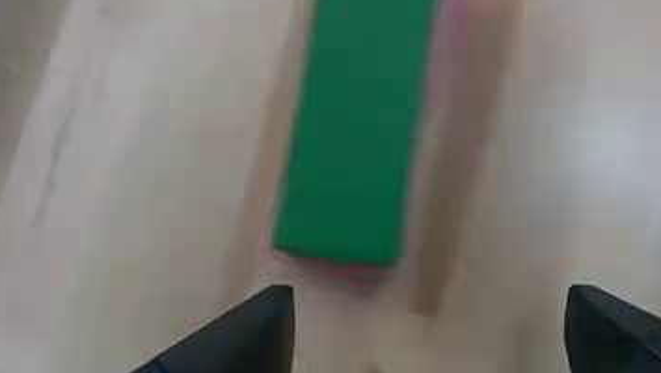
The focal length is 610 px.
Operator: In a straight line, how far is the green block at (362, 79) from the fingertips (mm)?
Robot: 45 millimeters.
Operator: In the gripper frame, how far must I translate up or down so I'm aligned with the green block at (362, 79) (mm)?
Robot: Up by 40 millimeters.
